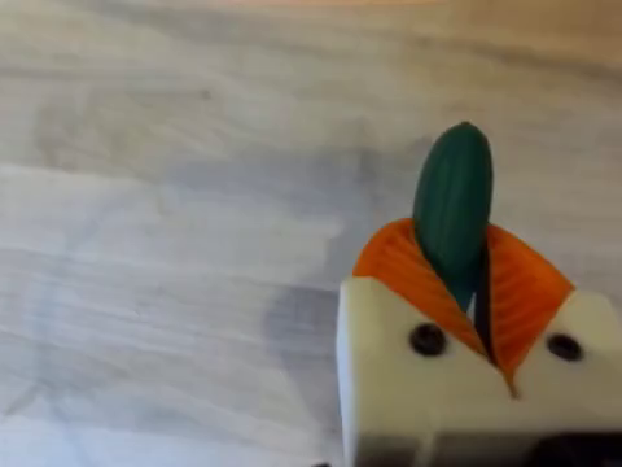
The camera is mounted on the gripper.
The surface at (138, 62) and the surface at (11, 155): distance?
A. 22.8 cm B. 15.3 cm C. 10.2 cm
C. 10.2 cm

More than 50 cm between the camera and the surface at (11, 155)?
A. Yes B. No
B. No

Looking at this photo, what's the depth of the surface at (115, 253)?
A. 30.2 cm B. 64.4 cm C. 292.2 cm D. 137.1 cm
A. 30.2 cm

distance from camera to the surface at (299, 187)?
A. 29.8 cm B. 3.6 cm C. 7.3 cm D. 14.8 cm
A. 29.8 cm

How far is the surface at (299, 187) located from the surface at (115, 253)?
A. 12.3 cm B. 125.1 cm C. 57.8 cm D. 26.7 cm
A. 12.3 cm

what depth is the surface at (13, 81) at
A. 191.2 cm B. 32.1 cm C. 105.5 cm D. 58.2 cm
B. 32.1 cm

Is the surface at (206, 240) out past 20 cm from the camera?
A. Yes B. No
A. Yes

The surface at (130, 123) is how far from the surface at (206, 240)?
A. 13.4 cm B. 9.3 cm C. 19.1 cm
B. 9.3 cm

